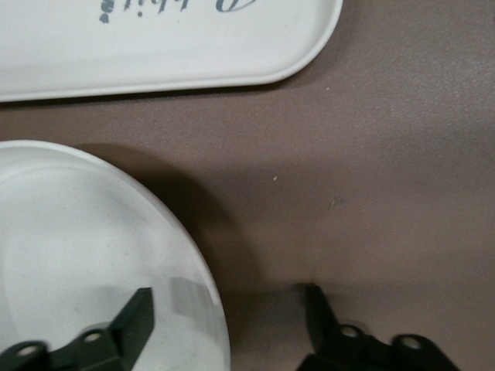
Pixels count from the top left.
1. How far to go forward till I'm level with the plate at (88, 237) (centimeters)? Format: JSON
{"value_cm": 0.6}
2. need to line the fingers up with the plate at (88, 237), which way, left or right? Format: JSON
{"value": "left"}
